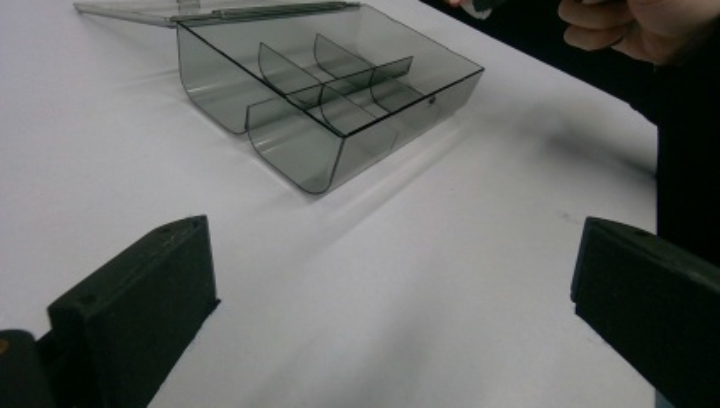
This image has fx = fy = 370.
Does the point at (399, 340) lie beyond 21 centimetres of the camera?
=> No
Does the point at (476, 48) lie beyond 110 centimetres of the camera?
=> No
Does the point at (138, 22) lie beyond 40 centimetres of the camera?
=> No
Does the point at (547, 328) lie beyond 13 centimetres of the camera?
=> Yes
